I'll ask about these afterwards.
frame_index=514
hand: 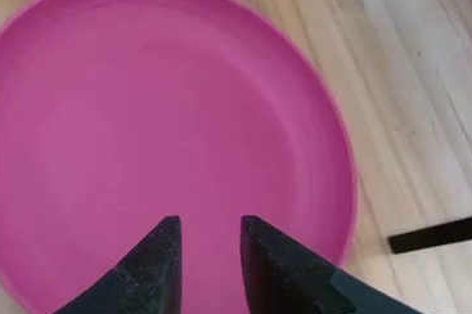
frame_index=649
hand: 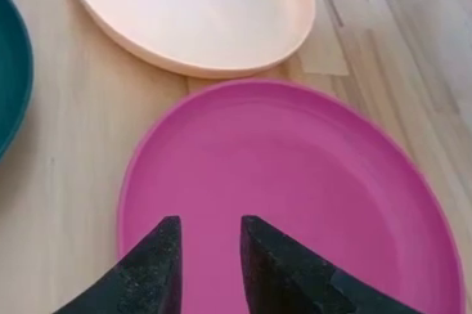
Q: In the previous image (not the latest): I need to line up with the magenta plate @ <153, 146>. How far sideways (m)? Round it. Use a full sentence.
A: The side-to-side move that centers the gripper on the magenta plate @ <153, 146> is 0.02 meters left.
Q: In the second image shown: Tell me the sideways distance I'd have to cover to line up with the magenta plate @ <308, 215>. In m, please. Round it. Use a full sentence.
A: The left/right displacement of the magenta plate @ <308, 215> relative to the tool tip is 0.07 meters right.
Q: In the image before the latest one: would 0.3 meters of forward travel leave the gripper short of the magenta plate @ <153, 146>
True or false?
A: False.
